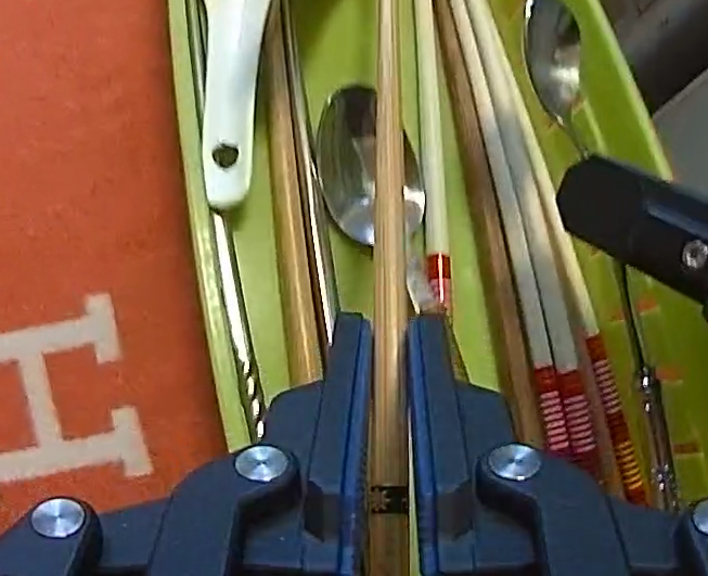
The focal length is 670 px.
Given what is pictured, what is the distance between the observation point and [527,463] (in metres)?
0.08

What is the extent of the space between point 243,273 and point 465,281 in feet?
0.20

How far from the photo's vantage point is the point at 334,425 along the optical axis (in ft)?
0.32

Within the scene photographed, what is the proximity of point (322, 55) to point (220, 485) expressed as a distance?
5.82 inches

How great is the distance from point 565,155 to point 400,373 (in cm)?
10.2

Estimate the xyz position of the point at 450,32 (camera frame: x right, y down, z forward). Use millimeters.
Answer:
(31, -82, 202)

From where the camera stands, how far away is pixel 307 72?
191mm

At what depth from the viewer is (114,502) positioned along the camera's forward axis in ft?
0.49

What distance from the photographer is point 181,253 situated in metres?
0.17

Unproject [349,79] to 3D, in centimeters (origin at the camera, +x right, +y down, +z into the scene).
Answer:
(-0.2, -6.3, 19.5)

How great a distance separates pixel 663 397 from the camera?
6.77 inches

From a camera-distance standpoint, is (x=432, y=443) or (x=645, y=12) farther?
(x=645, y=12)

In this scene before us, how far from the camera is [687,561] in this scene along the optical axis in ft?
0.22

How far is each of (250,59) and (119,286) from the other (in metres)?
0.07

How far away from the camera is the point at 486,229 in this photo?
0.19 meters

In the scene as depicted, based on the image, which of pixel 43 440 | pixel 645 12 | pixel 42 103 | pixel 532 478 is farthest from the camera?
pixel 645 12

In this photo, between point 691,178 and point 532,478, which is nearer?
point 532,478

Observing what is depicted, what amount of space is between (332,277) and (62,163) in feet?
0.26

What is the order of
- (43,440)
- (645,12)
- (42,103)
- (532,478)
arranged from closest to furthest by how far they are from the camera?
(532,478)
(43,440)
(42,103)
(645,12)

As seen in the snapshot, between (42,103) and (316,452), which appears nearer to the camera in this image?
(316,452)

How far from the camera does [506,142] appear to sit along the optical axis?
0.19 metres

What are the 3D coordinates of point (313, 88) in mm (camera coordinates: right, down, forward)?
(-12, -58, 190)

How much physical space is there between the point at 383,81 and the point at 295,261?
1.91 inches
